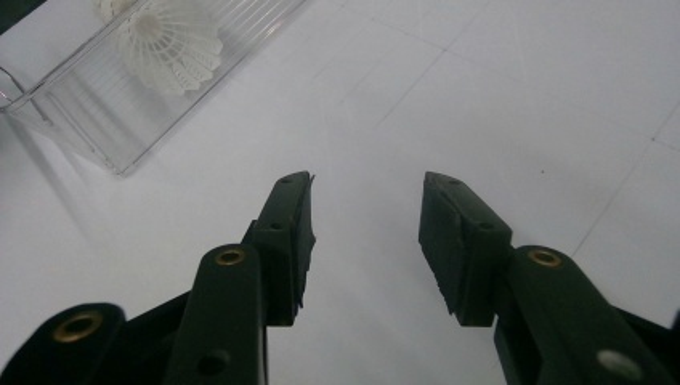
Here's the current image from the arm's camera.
1. How far off is the spot at (114, 270) from whoever took this picture? Tell me briefly.
8.2 inches.
2. How far from the spot at (114, 270) is the spot at (157, 24)? Tell me briefly.
Roughly 6.9 inches.
3. What's the range from the camera to the spot at (53, 259)? Tell me briefly.
The depth is 8.8 inches.
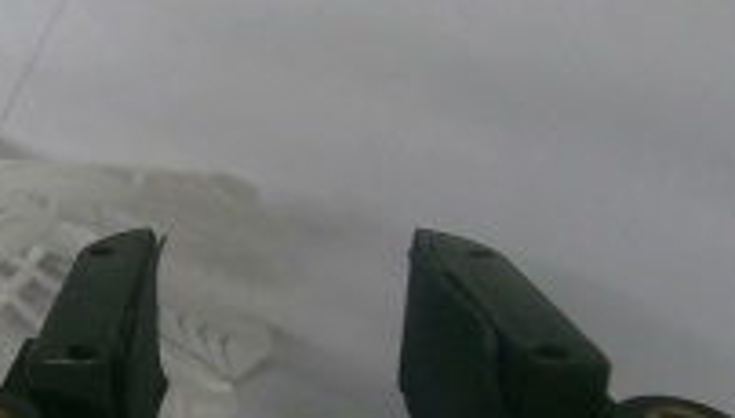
4. How far off is the spot at (376, 107) from whoever took this picture? Tell me briefly.
5.9 inches.
5. How far from the spot at (332, 23) is the spot at (634, 368)? Tell me briefly.
Roughly 3.2 inches.
6. What's the range from the camera to the spot at (165, 165)? Tell me briefly.
The depth is 5.6 inches.
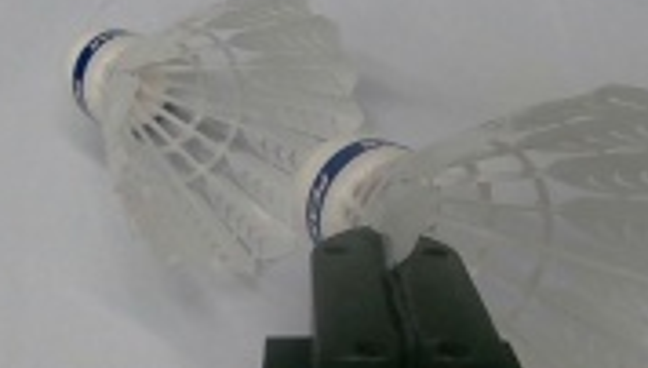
7. How far off is the spot at (9, 220) from whoever took this picture? Tell me briefly.
8.6 inches.
8. How far from the spot at (536, 45) is the spot at (558, 304)? Tell me briefly.
Roughly 3.5 inches.
9. What's the range from the camera to the spot at (475, 300)? Tell me briefly.
The depth is 3.7 inches.
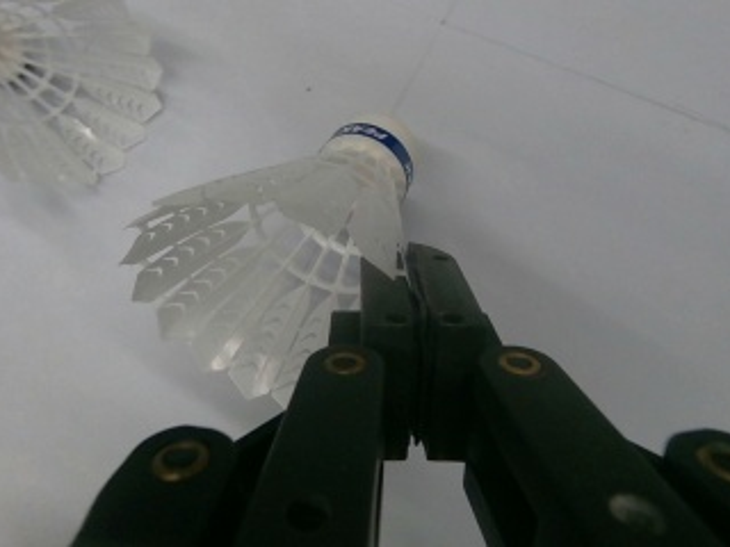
10. How far off is the spot at (14, 96) from whoever took this picture? Tell me briefly.
7.2 inches.
11. How far from the spot at (662, 101) is the spot at (534, 288)? Tell me briefly.
Roughly 3.1 inches.
12. What's the range from the camera to the spot at (662, 101)? Tell me briefly.
The depth is 6.4 inches.
